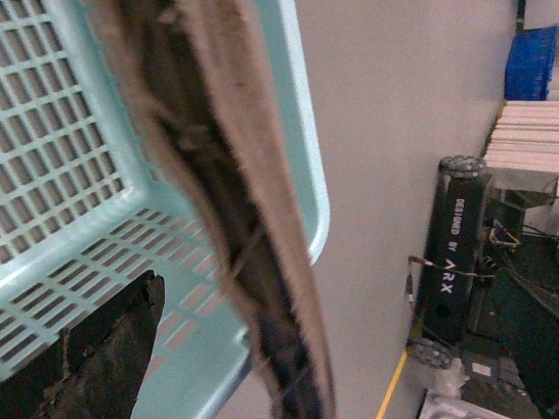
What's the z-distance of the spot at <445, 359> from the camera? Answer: 1368 millimeters
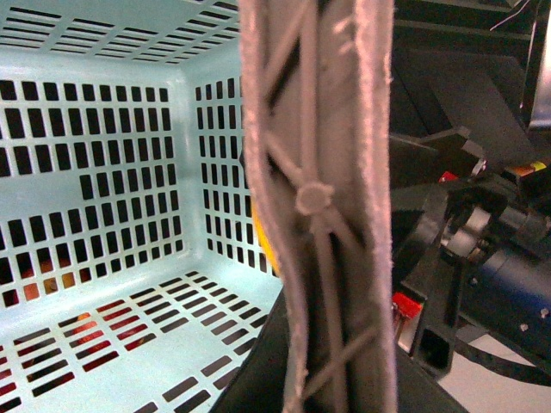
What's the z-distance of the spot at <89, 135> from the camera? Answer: 282 millimeters
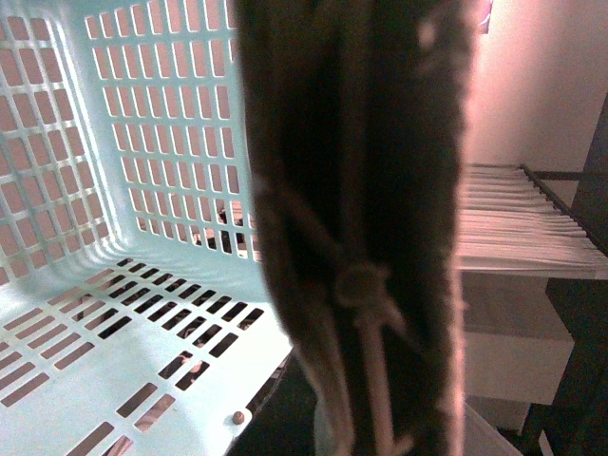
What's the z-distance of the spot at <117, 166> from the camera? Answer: 327 millimeters
